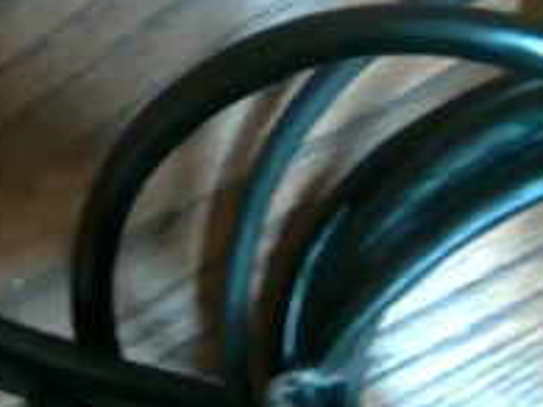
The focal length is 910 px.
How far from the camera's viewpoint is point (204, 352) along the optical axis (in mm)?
129

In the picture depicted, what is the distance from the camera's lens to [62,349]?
10.4 centimetres

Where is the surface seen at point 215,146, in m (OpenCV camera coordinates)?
(-0.008, -0.008, 0.122)

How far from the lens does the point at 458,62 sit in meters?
0.12

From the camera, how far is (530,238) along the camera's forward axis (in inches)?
5.33

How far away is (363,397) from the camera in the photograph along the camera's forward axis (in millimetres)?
136

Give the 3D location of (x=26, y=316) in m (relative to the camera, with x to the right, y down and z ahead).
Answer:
(-0.033, 0.015, 0.122)

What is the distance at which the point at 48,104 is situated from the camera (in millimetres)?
115

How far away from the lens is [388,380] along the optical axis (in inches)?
5.37

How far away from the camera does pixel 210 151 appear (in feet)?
0.40

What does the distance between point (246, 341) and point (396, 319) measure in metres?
0.02

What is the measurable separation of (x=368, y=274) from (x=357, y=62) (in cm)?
2.7

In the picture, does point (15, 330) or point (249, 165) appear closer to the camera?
point (15, 330)

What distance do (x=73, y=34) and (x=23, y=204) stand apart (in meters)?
0.02

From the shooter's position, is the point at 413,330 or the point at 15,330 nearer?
the point at 15,330

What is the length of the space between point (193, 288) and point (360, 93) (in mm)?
35

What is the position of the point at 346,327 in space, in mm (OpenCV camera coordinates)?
(9, 15, 116)

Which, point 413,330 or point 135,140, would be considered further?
point 413,330

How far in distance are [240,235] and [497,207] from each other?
0.107ft

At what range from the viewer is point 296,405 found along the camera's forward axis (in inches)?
3.52
